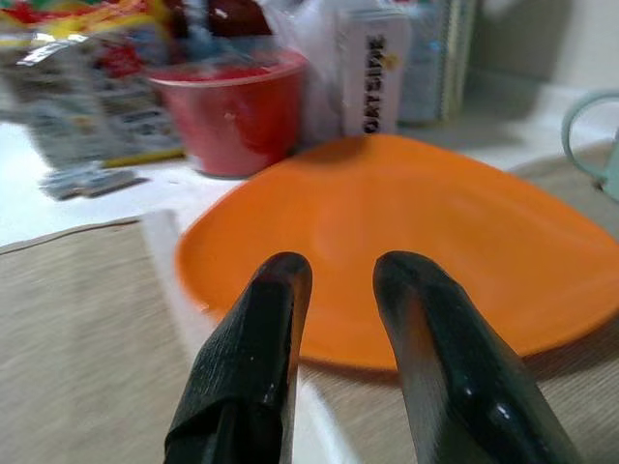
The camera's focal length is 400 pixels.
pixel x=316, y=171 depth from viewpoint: 31 cm
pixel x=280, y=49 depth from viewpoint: 34 cm
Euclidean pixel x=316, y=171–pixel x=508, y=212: 14 cm
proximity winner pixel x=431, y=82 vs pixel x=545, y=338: Pixel x=545, y=338
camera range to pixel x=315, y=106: 34 cm
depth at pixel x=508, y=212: 25 cm
